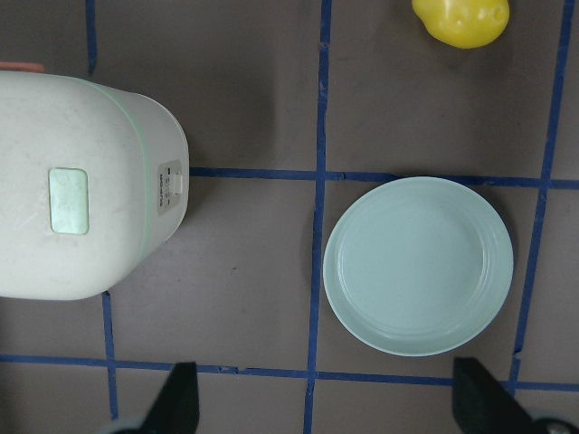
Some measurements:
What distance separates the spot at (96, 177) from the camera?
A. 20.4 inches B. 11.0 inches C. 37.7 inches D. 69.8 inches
B
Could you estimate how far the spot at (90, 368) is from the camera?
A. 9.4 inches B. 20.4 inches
B
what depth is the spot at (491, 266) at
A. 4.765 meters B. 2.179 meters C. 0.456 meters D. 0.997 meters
C
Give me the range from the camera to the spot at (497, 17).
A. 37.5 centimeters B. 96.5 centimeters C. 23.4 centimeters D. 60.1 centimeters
A
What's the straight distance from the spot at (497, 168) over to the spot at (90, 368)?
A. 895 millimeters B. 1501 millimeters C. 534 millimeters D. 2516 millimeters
C
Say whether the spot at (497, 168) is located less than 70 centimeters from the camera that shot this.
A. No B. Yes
B
